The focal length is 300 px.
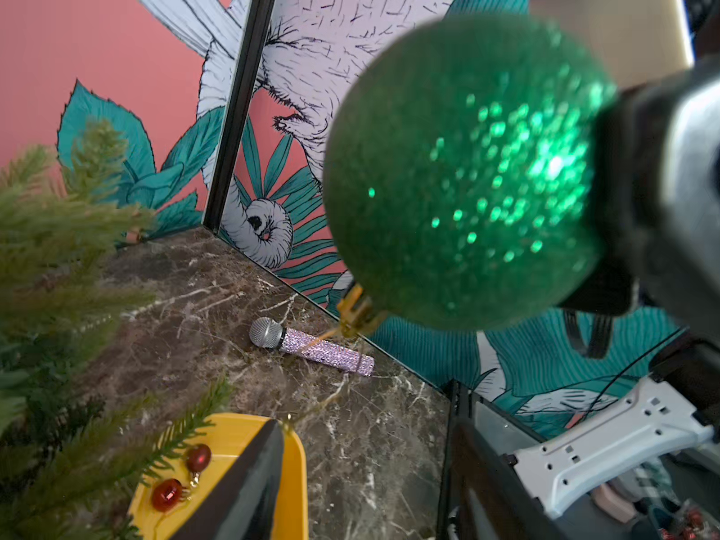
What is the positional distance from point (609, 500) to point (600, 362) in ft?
0.804

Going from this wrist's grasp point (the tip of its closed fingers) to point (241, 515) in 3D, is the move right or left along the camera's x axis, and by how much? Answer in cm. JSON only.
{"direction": "left", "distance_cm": 2.8}

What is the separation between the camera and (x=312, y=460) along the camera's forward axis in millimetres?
446

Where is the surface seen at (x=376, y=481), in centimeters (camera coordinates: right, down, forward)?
(2.6, 29.6, 46.1)

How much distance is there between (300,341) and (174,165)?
444 mm

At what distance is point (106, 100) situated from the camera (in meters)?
0.479

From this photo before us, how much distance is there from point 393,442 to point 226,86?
75.0cm

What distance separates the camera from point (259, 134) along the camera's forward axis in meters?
0.710

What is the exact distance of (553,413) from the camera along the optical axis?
666 mm

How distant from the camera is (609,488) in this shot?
599 millimetres

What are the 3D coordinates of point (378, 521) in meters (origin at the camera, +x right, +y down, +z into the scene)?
(0.026, 0.321, 0.421)

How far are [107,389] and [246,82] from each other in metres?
0.600

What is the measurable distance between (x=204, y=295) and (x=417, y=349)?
0.483 metres

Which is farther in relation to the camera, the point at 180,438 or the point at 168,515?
the point at 168,515

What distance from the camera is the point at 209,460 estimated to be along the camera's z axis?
37.3 cm

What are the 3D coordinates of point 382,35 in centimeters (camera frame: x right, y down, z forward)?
(4.2, -40.8, 55.1)

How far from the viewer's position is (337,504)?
41.5cm

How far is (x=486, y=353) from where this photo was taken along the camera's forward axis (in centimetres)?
67.6

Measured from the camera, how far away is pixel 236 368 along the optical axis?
1.664ft

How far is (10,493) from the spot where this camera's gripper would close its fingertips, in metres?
0.193

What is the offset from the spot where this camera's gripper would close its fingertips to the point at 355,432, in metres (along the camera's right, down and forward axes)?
(-0.009, 0.203, 0.413)

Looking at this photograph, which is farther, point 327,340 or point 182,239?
point 182,239

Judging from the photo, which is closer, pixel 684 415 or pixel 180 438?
pixel 180 438

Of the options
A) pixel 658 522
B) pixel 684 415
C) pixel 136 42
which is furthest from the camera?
pixel 658 522

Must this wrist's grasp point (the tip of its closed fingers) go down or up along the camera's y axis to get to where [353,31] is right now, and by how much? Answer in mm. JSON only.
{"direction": "up", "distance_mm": 475}

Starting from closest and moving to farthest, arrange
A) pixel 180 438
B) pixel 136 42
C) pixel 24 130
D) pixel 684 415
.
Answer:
pixel 180 438
pixel 684 415
pixel 24 130
pixel 136 42

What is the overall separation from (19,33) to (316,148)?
44.0 cm
